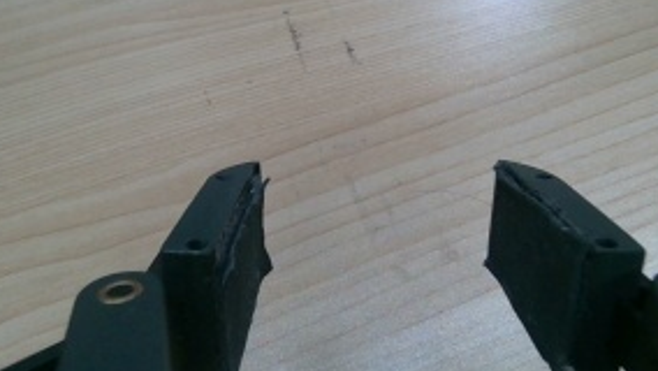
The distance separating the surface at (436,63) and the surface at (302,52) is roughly 5.8 cm.
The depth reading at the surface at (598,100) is 18.8 cm.
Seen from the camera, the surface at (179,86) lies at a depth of 21.7 cm.
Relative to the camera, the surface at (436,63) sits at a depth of 20.8 cm.
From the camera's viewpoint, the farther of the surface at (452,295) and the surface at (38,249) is the surface at (38,249).
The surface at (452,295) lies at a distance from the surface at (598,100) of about 9.8 cm.
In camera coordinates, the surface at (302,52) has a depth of 22.0 cm.
